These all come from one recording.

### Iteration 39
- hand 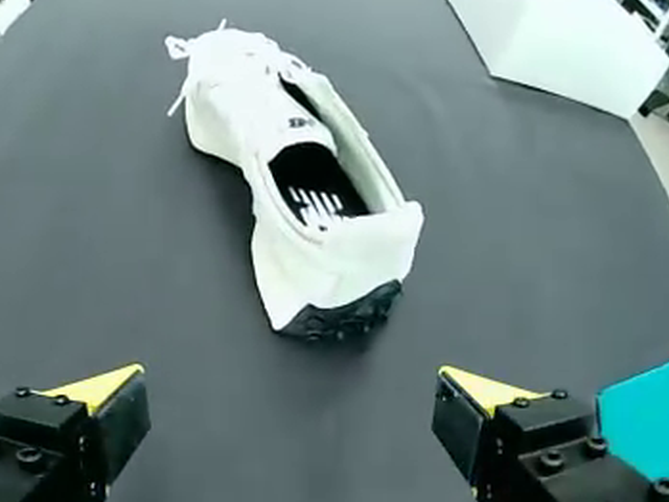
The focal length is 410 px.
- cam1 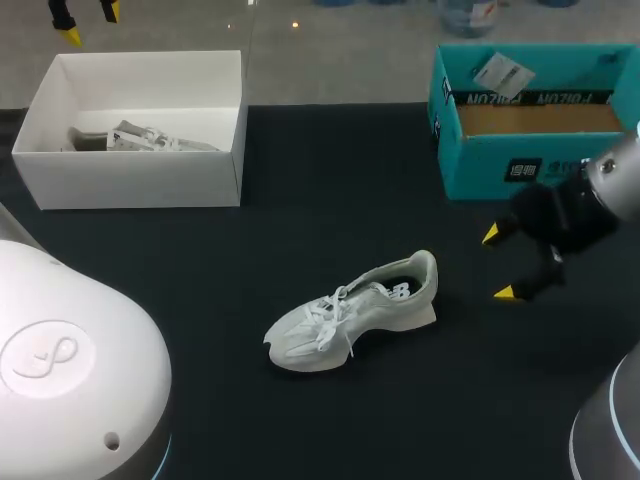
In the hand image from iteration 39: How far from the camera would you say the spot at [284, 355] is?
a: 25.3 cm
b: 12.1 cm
a

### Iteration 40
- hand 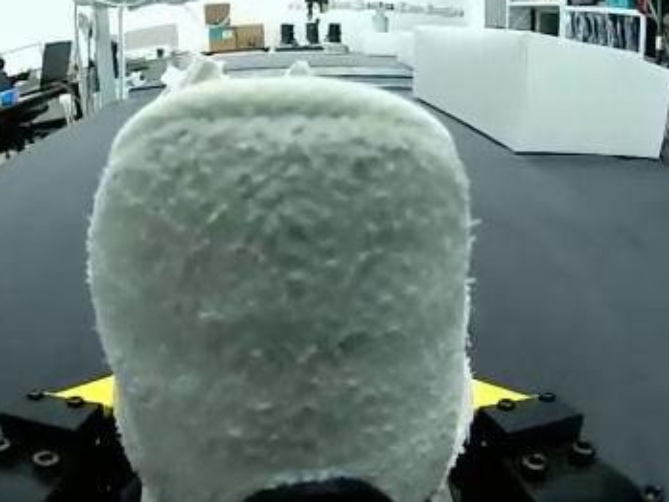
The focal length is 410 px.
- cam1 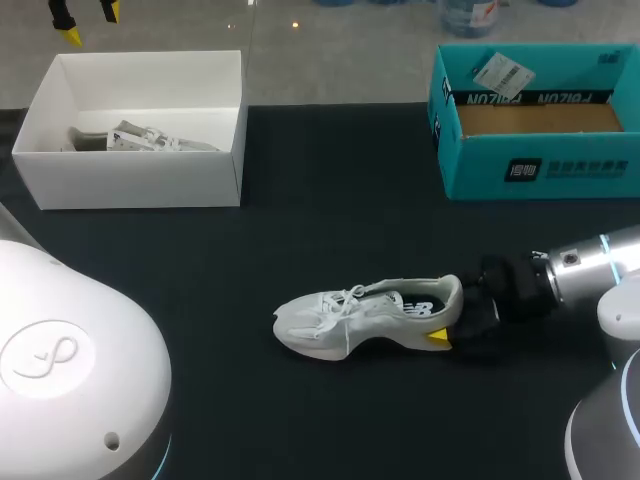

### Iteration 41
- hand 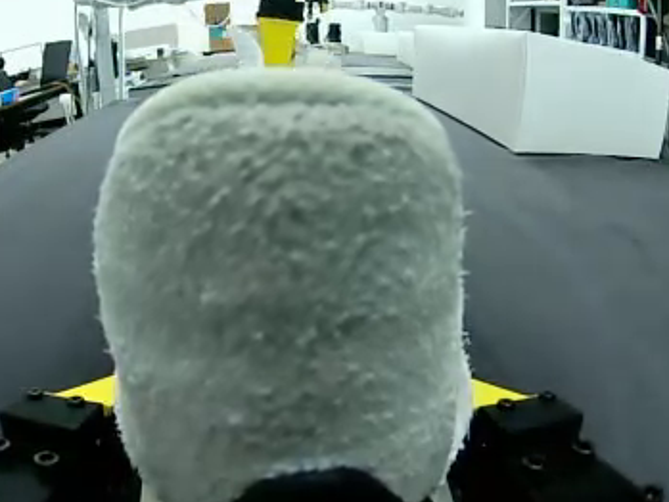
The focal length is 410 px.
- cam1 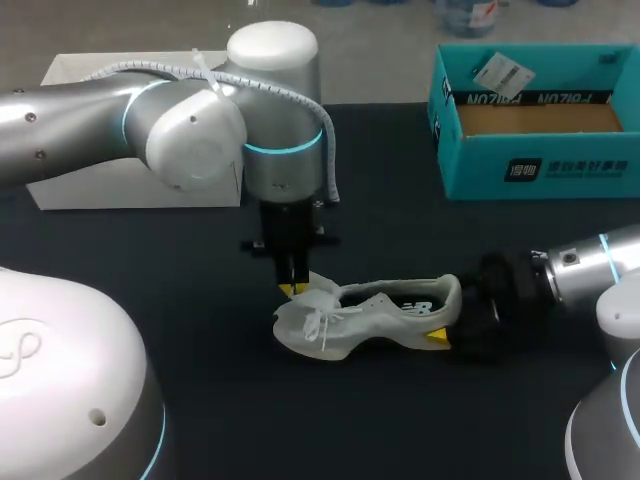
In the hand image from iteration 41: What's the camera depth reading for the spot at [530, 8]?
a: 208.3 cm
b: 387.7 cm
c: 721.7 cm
b
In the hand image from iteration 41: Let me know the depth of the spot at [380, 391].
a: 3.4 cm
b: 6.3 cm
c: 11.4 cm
b
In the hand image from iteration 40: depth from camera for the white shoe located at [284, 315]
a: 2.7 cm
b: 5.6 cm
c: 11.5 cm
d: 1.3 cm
b
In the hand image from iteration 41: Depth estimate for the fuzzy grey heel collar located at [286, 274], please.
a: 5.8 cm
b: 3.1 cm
a
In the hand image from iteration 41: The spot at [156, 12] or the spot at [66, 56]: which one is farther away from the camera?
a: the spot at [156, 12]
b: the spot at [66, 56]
a
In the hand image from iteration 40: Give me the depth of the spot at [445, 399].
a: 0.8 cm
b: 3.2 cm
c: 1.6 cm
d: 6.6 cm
d
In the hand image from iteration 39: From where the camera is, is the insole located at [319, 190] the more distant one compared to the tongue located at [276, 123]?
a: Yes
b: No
a
